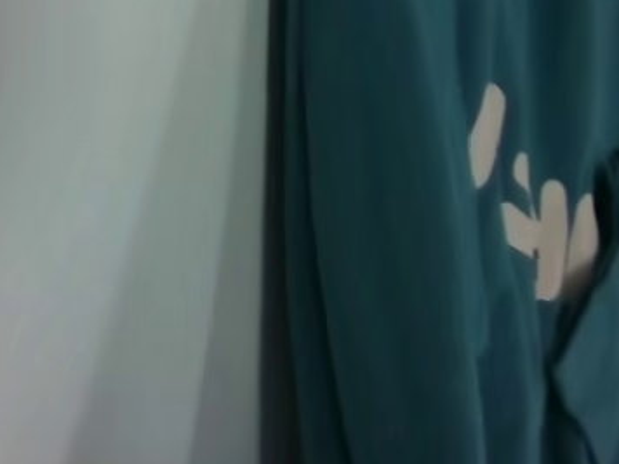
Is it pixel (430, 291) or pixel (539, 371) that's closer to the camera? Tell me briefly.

Pixel (430, 291) is closer.

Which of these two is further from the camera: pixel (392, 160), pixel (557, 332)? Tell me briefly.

Farther: pixel (557, 332)

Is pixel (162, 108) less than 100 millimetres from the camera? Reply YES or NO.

NO.

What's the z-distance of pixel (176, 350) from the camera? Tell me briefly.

Somewhere near 185 millimetres.

